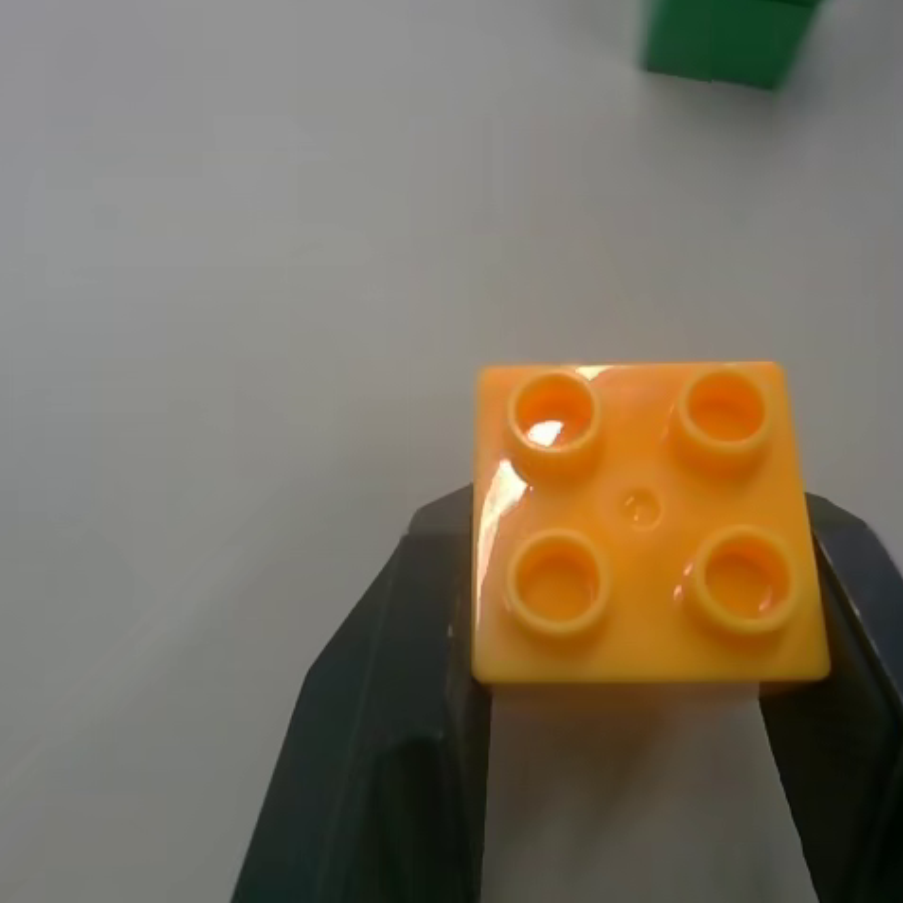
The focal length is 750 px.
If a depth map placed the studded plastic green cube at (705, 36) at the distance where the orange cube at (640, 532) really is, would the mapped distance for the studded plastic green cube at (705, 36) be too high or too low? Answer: Too low
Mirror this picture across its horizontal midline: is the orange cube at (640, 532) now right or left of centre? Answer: Right
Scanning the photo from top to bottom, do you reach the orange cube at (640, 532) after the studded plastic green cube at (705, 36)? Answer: Yes
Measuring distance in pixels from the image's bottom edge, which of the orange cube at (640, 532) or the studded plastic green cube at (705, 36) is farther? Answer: The studded plastic green cube
